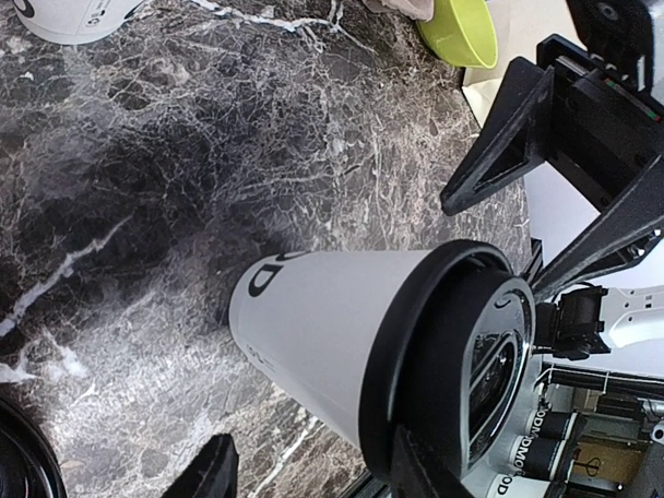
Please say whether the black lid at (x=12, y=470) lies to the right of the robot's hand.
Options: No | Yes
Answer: No
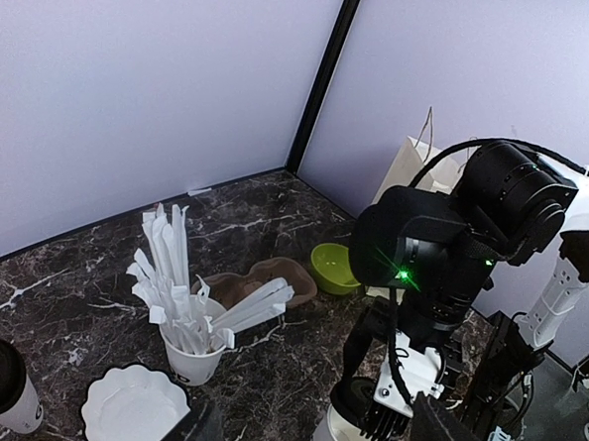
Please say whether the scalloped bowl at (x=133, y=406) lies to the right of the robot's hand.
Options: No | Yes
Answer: No
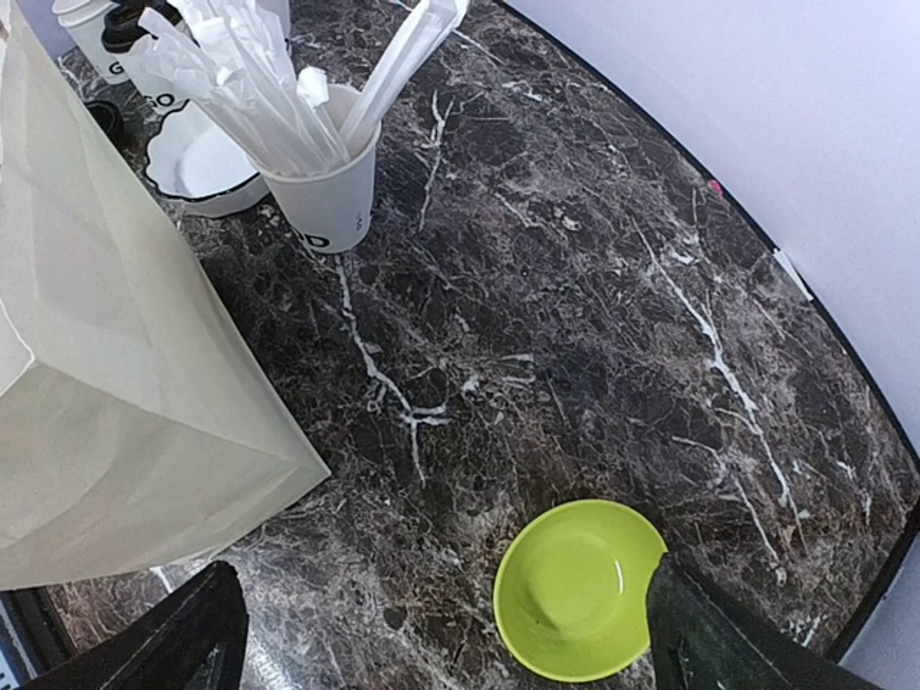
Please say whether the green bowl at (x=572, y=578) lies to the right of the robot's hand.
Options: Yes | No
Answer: Yes
